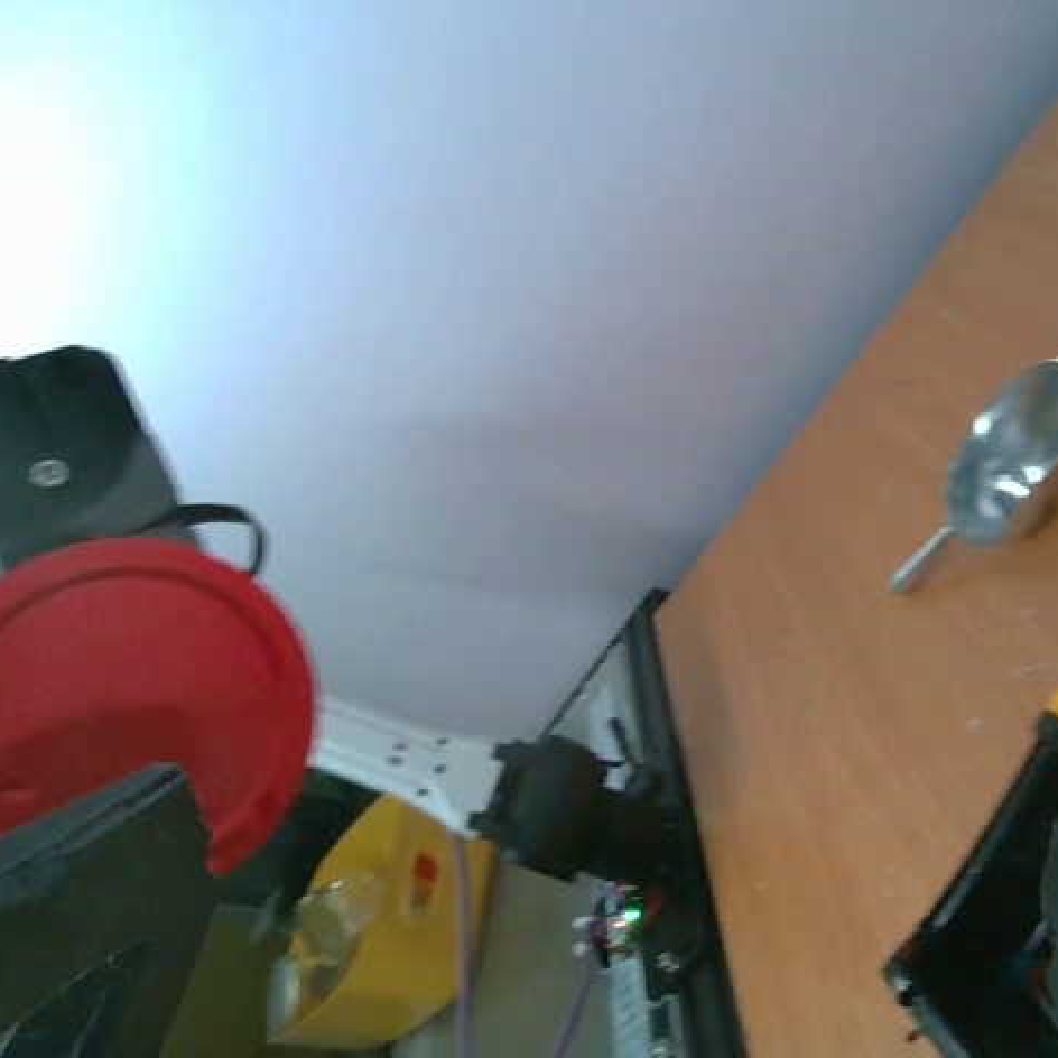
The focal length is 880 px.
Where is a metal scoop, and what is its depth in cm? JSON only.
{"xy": [1025, 431], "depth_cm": 47.4}
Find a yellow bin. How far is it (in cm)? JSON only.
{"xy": [397, 980], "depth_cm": 80.0}
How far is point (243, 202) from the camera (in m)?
0.691
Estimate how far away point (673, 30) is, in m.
0.662
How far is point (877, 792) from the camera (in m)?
0.490
